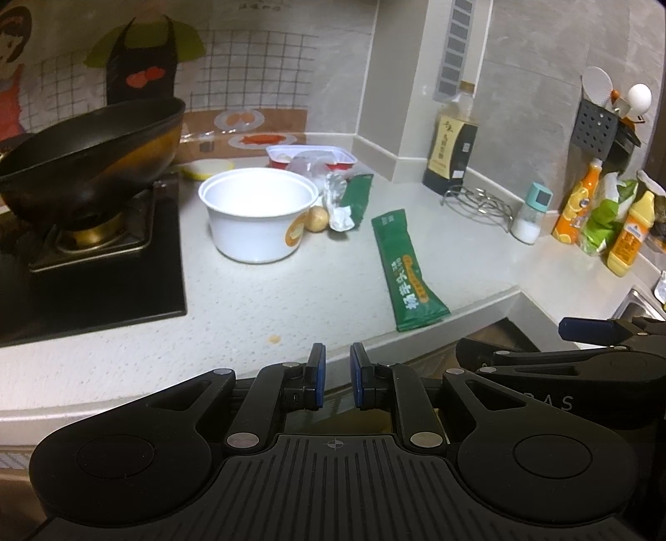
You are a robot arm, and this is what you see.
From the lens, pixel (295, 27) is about 21 inches away.
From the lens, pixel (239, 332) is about 11 inches away.
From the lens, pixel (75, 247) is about 13 inches away.
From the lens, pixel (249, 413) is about 3 inches away.
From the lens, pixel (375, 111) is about 27 inches away.
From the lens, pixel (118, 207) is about 14 inches away.
